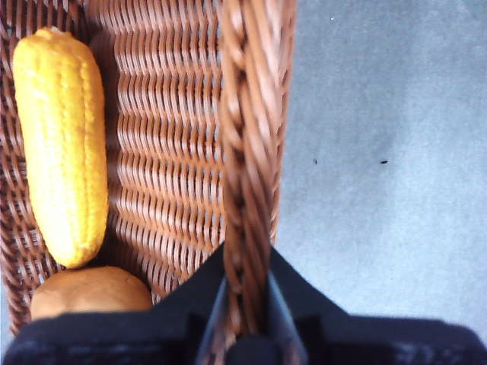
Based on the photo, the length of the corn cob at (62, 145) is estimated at 13 centimetres.
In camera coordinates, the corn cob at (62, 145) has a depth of 19 centimetres.
